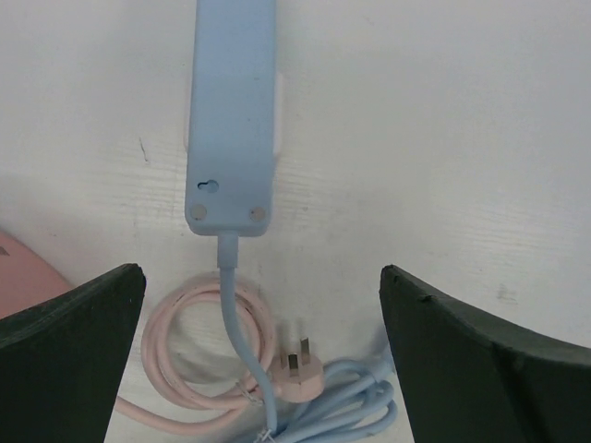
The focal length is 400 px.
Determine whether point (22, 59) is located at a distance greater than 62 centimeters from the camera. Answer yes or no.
no
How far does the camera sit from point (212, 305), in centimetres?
29.1 centimeters
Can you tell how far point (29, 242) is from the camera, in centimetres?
27.2 centimeters
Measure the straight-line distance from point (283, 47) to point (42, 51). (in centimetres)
17.0 centimeters
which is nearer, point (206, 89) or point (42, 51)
point (206, 89)
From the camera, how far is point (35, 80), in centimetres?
27.0 centimeters
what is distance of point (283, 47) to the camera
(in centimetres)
29.2 centimeters
